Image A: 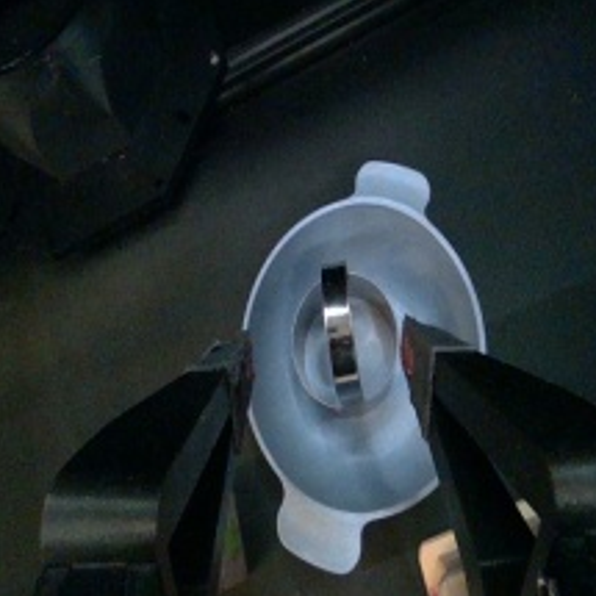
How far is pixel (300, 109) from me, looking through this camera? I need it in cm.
32.2 centimeters.
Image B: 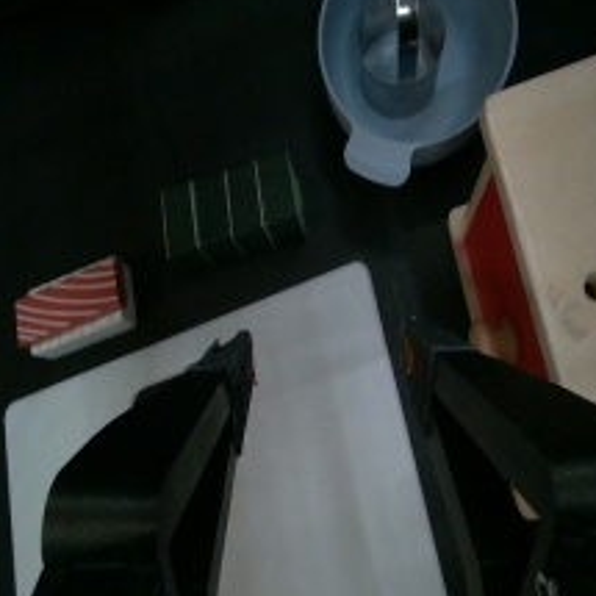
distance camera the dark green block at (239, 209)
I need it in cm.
26.2 centimeters.
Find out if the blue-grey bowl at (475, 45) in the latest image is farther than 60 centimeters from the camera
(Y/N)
N.
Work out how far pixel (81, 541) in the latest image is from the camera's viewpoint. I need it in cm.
7.1 centimeters.
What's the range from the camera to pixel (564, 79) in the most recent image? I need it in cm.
16.9 centimeters.
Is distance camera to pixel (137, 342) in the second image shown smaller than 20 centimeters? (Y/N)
N.
